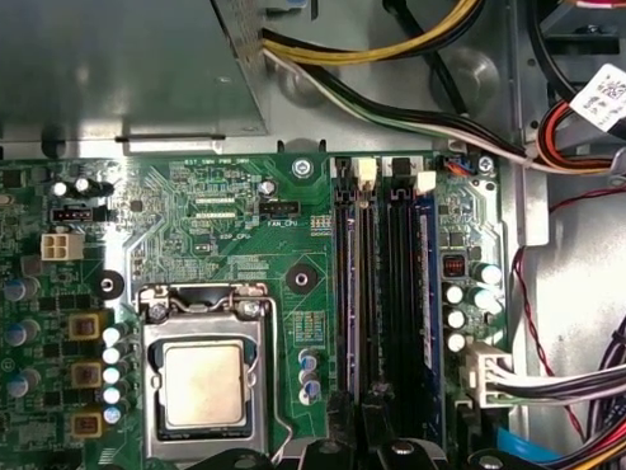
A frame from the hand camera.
whats closer to the camera the surface at [34, 95] or the surface at [282, 386]
Answer in a sentence.

Between the surface at [34, 95] and the surface at [282, 386], the lens is nearest to the surface at [34, 95].

whats closer to the camera the surface at [239, 53] or the surface at [361, 61]
Answer in a sentence.

Between the surface at [239, 53] and the surface at [361, 61], the lens is nearest to the surface at [239, 53].

Tell me the distance between the camera and the surface at [438, 200]. A rough figure will do. Answer in a sentence.

The distance between the lens and the surface at [438, 200] is 20 cm.

Tell me if the surface at [179, 337] is beyond 8 cm from the camera. (yes/no)

Yes.

depth of the surface at [188, 120]
A rough figure will do. Answer in a sentence.

From where the picture was taken, the surface at [188, 120] is about 18 cm away.

Estimate the distance that separates the surface at [239, 53] and the surface at [361, 61]. A rough figure will do. Answer in a sentence.

Between the surface at [239, 53] and the surface at [361, 61], the distance is 6 cm.

What is the Euclidean distance between the surface at [438, 200] and the surface at [282, 386]? A rough figure will do. Answer in a sentence.

distance from the surface at [438, 200] to the surface at [282, 386] is roughly 10 cm

